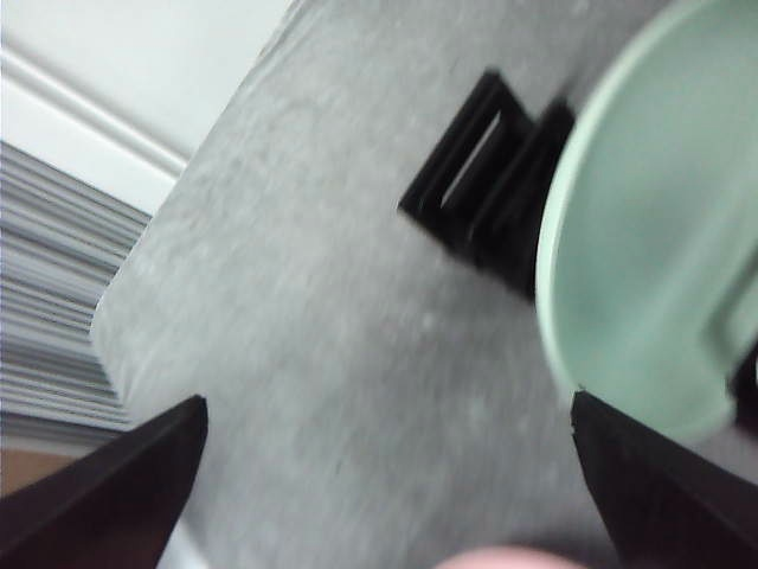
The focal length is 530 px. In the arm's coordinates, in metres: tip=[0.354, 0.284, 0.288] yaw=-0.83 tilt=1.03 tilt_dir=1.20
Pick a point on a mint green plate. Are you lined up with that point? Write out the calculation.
Mint green plate: pixel (648, 254)
Going straight down, the gripper lands at: (651, 513)
Offset right in the picture: about 0.044 m
Offset up in the picture: about 0.099 m
Picture right, in the arm's axes = (cos(yaw), sin(yaw)) = (cos(-0.83), sin(-0.83)) = (0.675, -0.738)
Picture up, in the arm's axes = (-sin(yaw), cos(yaw)) = (0.738, 0.675)
Move = offset right * picture right + offset up * picture up = 0.044 * (0.675, -0.738) + 0.099 * (0.738, 0.675) = (0.103, 0.034) m
Target = tip + move = (0.354, 0.284) + (0.103, 0.034) = (0.457, 0.318) m
Distance to move = sqrt(0.103^2 + 0.034^2) = 0.108 m
Lined up (within 0.02 m)? 0.108 >= 0.02, so no
